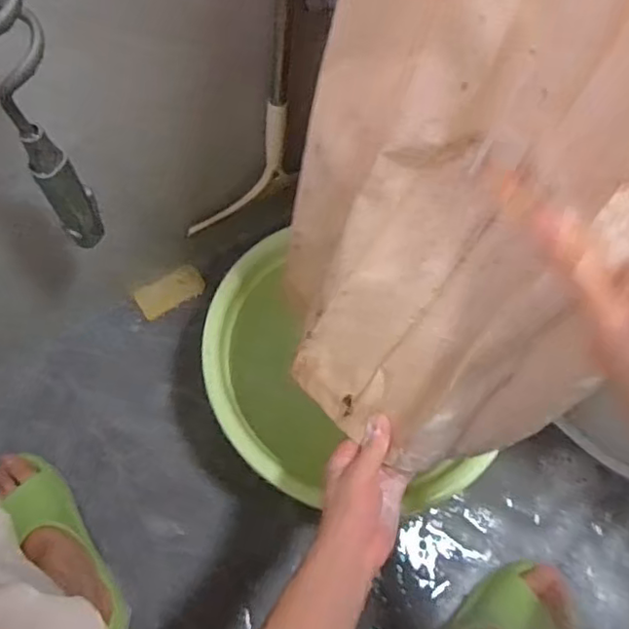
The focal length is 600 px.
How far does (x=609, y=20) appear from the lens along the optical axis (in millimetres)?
369

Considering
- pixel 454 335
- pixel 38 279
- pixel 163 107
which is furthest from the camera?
pixel 38 279

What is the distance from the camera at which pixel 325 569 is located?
49.2cm

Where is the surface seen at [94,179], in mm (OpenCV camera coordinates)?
(-243, -149, 626)

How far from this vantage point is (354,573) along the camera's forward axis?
0.497 metres

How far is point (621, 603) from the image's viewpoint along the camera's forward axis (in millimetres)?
792

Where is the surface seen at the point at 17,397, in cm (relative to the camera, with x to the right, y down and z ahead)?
(-40.5, 11.3, 77.8)

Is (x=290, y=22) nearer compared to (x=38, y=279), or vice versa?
(x=290, y=22)

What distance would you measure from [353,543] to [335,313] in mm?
191

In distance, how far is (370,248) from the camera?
1.695 ft

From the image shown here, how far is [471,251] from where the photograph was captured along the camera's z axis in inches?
19.33

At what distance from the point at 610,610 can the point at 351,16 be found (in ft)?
2.418

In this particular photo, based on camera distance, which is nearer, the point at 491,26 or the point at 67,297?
the point at 491,26

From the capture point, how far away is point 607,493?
0.850 m

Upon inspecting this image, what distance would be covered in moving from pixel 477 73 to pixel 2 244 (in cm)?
56.2

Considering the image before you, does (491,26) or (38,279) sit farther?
(38,279)

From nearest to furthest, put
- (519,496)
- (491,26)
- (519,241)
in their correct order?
1. (491,26)
2. (519,241)
3. (519,496)

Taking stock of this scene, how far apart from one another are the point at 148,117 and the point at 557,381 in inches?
18.25

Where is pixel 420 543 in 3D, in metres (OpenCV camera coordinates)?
(0.126, 0.283, 0.797)

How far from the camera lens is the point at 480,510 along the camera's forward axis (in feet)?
2.654

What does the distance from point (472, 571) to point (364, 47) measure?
24.76 inches

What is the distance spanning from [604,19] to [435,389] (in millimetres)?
300

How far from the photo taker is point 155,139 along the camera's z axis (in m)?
0.638
